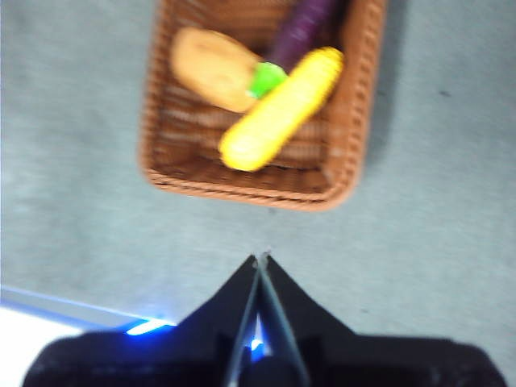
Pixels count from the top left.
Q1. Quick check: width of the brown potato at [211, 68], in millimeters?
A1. 52 mm

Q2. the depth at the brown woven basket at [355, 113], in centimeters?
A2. 27.3 cm

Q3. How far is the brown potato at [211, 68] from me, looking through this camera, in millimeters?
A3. 295 mm

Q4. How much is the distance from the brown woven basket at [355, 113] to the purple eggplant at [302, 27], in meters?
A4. 0.083 m

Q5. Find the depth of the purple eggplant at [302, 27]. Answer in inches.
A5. 11.4 in

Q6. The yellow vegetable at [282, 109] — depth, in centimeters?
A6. 30.1 cm

